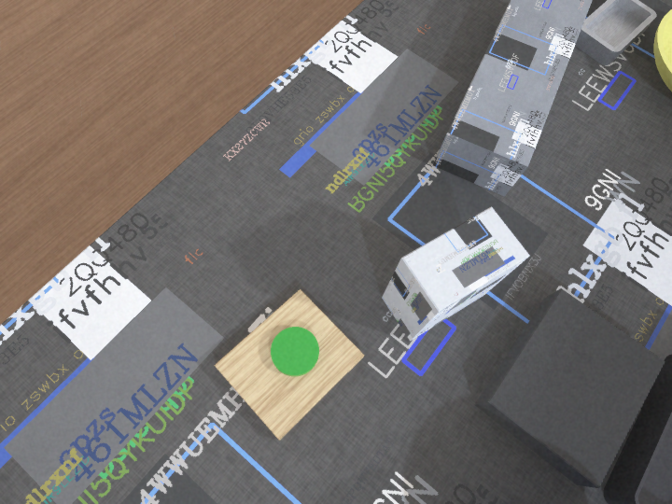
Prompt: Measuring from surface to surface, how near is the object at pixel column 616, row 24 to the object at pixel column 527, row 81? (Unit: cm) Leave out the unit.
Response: 0.4

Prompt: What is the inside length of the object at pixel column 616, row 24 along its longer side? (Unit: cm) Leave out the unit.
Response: 6.4

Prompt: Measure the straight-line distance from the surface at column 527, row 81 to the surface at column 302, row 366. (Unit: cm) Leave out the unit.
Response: 28.0

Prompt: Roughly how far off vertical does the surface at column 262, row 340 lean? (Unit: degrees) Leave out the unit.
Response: 90

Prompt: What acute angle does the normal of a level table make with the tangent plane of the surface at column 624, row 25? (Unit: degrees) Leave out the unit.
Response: 90

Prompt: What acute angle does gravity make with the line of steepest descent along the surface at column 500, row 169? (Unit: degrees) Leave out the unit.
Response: 0

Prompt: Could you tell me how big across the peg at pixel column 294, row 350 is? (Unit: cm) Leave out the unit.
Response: 3.3

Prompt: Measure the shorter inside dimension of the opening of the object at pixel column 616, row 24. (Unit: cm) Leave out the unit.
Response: 3.4

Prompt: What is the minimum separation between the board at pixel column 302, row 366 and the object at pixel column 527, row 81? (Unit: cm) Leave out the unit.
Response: 15.6

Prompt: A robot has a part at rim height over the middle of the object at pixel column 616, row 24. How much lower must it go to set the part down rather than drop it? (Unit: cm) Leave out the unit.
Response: 1.2

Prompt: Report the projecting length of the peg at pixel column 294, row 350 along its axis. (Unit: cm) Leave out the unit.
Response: 0.7

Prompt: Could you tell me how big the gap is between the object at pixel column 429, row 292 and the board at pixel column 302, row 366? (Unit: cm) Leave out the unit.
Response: 3.6

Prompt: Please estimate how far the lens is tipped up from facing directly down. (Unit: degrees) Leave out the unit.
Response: 22

